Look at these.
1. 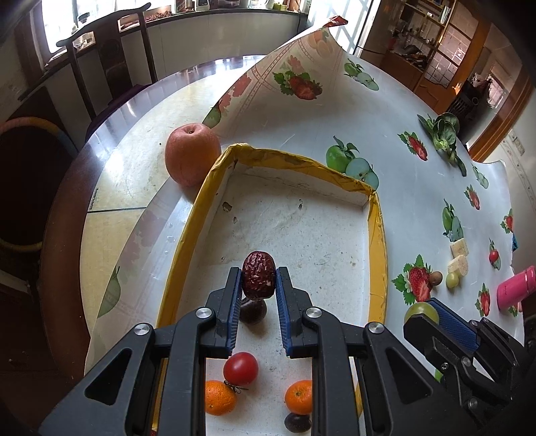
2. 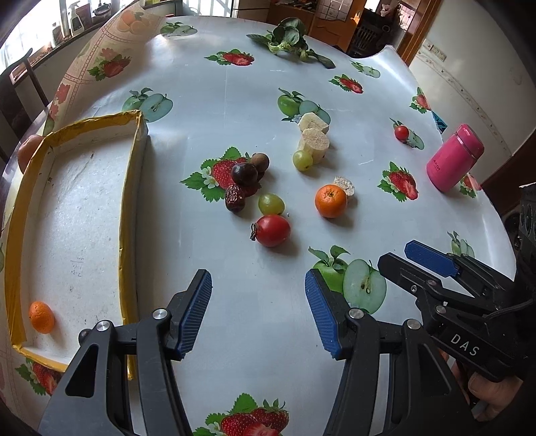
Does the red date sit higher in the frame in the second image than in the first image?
yes
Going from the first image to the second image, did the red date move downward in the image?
no
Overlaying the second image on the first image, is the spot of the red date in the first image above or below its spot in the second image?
below
